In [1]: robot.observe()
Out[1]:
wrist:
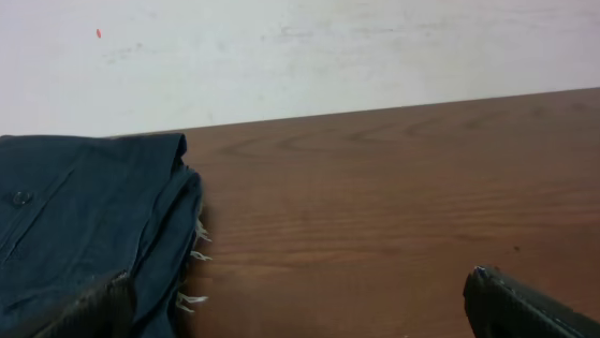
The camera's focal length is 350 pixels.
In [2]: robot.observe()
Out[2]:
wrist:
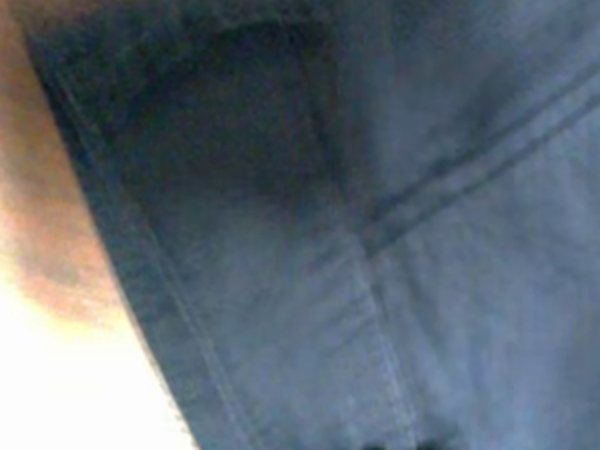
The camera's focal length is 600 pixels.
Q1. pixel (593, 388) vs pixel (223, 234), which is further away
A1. pixel (593, 388)

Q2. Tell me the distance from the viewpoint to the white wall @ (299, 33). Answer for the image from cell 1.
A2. 555 mm

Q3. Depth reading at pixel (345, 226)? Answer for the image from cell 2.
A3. 150 mm

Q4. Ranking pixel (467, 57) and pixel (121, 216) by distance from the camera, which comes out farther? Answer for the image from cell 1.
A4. pixel (467, 57)

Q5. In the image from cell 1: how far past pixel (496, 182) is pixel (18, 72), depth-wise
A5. 93 mm

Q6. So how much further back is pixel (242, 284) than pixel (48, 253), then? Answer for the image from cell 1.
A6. 57 mm

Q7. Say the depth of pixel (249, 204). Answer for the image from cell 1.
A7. 414 mm

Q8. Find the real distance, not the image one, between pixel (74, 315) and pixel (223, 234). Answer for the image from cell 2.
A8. 35 mm

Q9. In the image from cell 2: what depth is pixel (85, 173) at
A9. 129 mm

